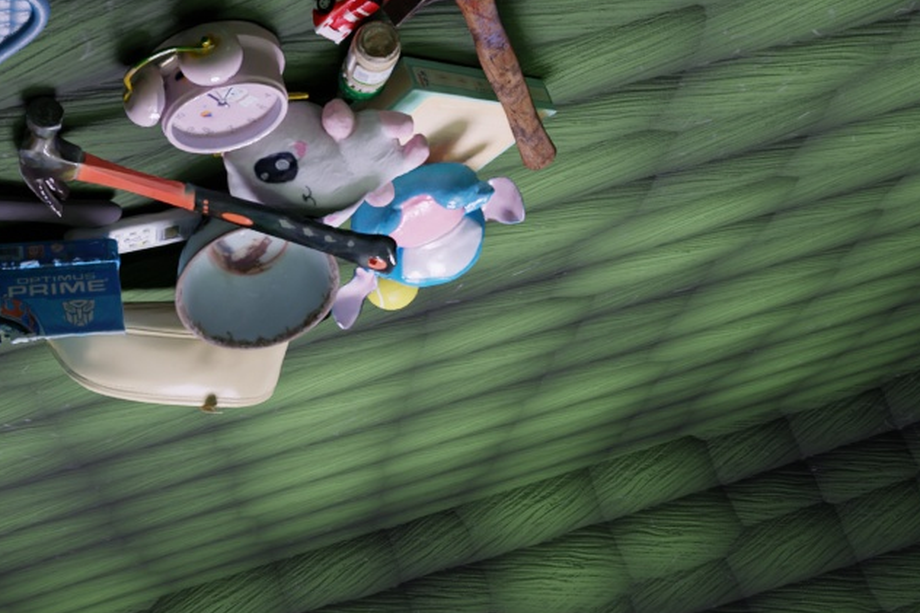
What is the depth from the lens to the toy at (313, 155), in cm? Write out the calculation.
Edge pixels: (222, 159), (429, 151)
Physical size across the view: about 18.1 cm
Apparent size = sqrt((429 - 222)^2 + (159 - 151)^2) = 207 px
Focal length: about 1340 px
Depth = focal length * physical size / apparent size = 1340 * 18.1 / 207 = 117.2 cm
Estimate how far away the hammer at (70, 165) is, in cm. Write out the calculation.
Edge pixels: (24, 110), (392, 265)
Physical size across the view: about 33.7 cm
Apparent size = sqrt((392 - 24)^2 + (265 - 110)^2) = 399 px
Depth = focal length * physical size / apparent size = 1340 * 33.7 / 399 = 113.2 cm
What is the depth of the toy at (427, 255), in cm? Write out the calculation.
Edge pixels: (336, 294), (524, 208)
Physical size across the view: about 20.2 cm
Apparent size = sqrt((524 - 336)^2 + (294 - 208)^2) = 207 px
Depth = focal length * physical size / apparent size = 1340 * 20.2 / 207 = 130.8 cm
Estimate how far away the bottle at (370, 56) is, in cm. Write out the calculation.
Edge pixels: (384, 20), (357, 102)
Physical size across the view: about 7.1 cm
Apparent size = sqrt((384 - 357)^2 + (102 - 20)^2) = 86 px
Depth = focal length * physical size / apparent size = 1340 * 7.1 / 86 = 110.6 cm
